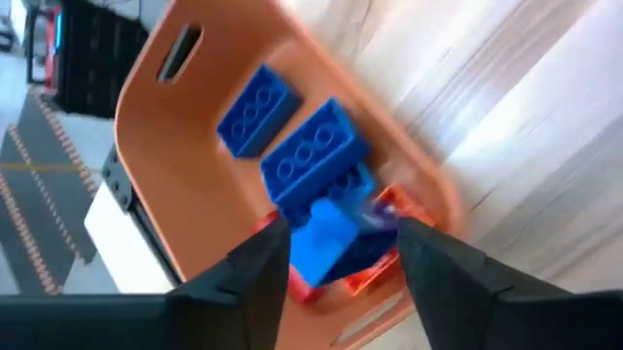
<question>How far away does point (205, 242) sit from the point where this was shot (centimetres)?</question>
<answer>Approx. 20.2 cm</answer>
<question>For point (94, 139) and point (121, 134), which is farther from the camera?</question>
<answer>Point (94, 139)</answer>
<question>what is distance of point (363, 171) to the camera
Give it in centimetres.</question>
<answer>Approx. 18.4 cm</answer>
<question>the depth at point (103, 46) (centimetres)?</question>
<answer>Approx. 155.0 cm</answer>
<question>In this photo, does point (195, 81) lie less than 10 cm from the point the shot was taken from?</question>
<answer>No</answer>
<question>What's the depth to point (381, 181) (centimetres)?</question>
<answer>Approx. 20.0 cm</answer>
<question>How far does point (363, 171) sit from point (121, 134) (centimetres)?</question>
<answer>Approx. 16.2 cm</answer>
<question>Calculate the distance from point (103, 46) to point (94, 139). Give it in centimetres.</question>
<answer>Approx. 72.7 cm</answer>
